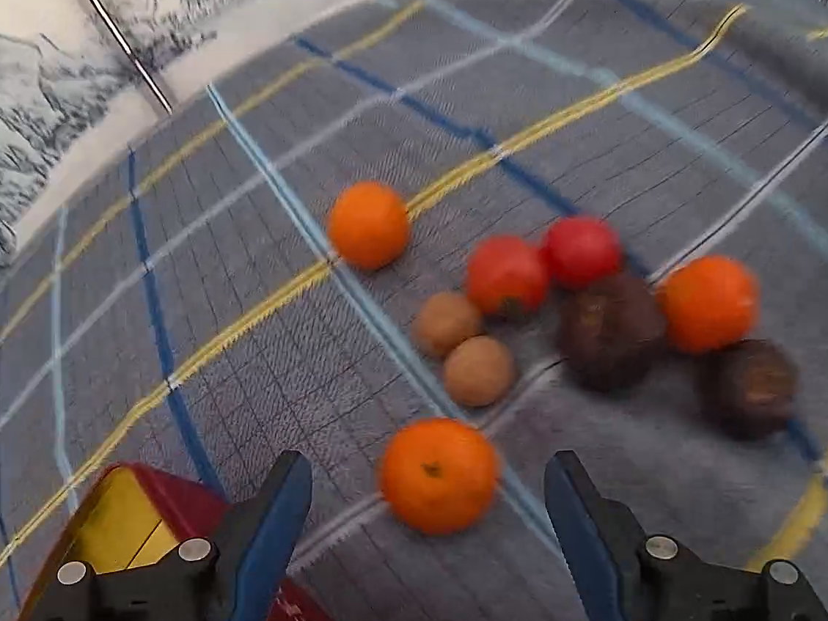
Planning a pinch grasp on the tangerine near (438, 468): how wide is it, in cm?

approximately 3.7 cm

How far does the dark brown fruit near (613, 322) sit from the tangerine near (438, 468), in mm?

approximately 75 mm

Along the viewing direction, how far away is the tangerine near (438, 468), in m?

approximately 0.132 m

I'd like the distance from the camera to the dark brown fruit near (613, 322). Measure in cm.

approximately 14.3 cm

